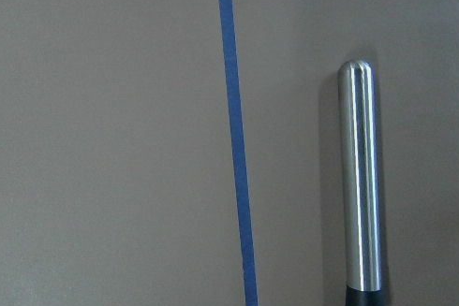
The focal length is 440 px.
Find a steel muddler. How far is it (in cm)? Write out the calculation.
Position in the image: (361, 195)
Endpoints: (343, 199), (381, 198)
Size in pixels = √((381 − 343)² + (199 − 198)²) = 38 px
Actual size ≈ 2.7 cm
Distance = focal length × actual size / size in pixels = 440 × 2.7 / 38 = 31.3 cm
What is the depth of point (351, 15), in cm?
33.2
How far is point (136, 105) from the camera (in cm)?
34.0
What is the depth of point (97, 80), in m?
0.338
